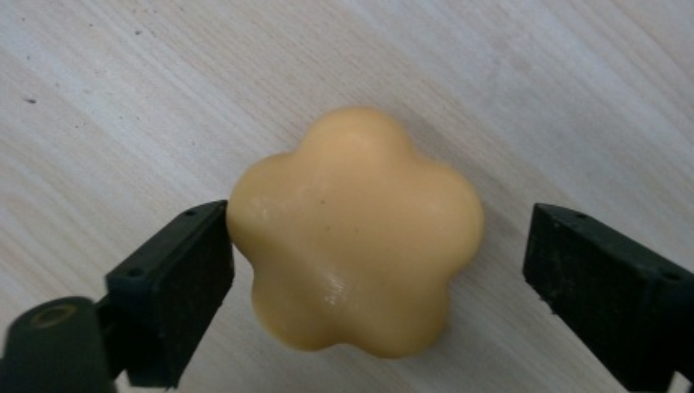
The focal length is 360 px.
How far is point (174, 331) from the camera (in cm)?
6.7
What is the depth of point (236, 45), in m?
0.111
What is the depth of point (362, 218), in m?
0.081
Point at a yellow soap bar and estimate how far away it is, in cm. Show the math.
Location: (356, 216)
Opposite edges: (256, 164), (444, 317)
Size in pixels = √((444 - 256)² + (317 - 164)²) = 242 px
True size ≈ 5.9 cm
Distance = focal length · true size / size in pixels = 360 · 5.9 / 242 = 8.8 cm
